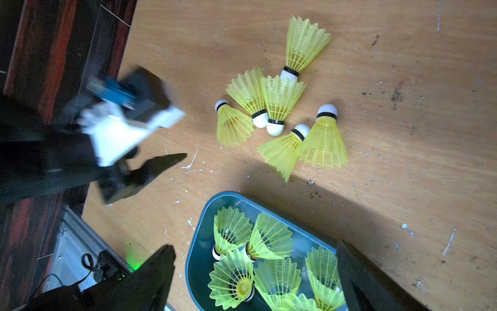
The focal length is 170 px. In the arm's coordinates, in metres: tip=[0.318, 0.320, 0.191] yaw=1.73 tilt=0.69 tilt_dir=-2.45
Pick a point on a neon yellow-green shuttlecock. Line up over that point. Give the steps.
Neon yellow-green shuttlecock: at (230, 284)
Going straight down, the gripper lands at: (297, 204)
Gap right in the picture: about -0.093 m
Gap up in the picture: about -0.107 m
Picture right, in the arm's axes = (cos(yaw), sin(yaw)) = (cos(1.73), sin(1.73)) = (-0.159, 0.987)
Picture up, in the arm's axes = (-sin(yaw), cos(yaw)) = (-0.987, -0.159)
Move = gap right * picture right + gap up * picture up = -0.093 * (-0.159, 0.987) + (-0.107) * (-0.987, -0.159) = (0.120, -0.075) m
New position = tip + move = (0.318, 0.320) + (0.120, -0.075) = (0.438, 0.245) m
Distance to move = sqrt(0.120^2 + (-0.075)^2) = 0.142 m
Lined up to begin with (within 0.02 m)? 0.142 >= 0.02, so no
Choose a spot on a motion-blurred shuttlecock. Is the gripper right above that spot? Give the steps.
Motion-blurred shuttlecock: at (321, 150)
Going straight down, the gripper lands at: (297, 204)
Gap right in the picture: about 0.037 m
Gap up in the picture: about 0.074 m
Picture right, in the arm's axes = (cos(yaw), sin(yaw)) = (cos(1.73), sin(1.73)) = (-0.159, 0.987)
Picture up, in the arm's axes = (-sin(yaw), cos(yaw)) = (-0.987, -0.159)
Move = gap right * picture right + gap up * picture up = 0.037 * (-0.159, 0.987) + 0.074 * (-0.987, -0.159) = (-0.079, 0.025) m
New position = tip + move = (0.318, 0.320) + (-0.079, 0.025) = (0.239, 0.345) m
Distance to move = sqrt((-0.079)^2 + 0.025^2) = 0.083 m
Lined up (within 0.02 m)? 0.083 >= 0.02, so no
